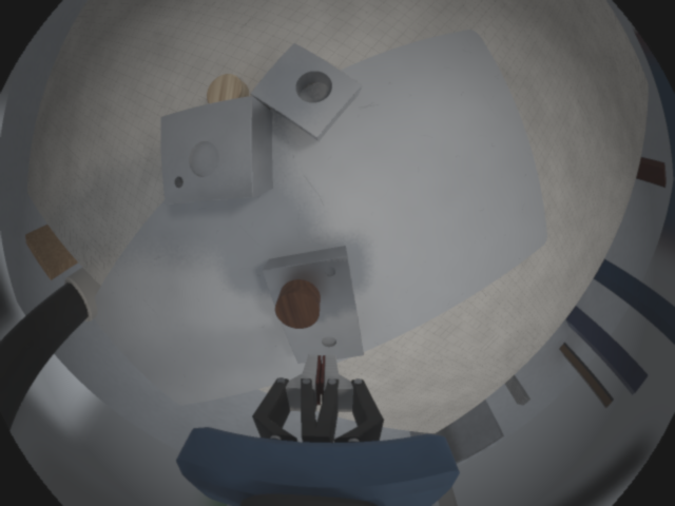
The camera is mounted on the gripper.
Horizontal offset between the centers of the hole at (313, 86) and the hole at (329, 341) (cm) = 22.5
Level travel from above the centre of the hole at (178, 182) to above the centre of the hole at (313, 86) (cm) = 11.3
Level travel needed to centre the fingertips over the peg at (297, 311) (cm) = 3.1
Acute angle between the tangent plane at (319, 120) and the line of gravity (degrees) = 90
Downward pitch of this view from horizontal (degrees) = 68
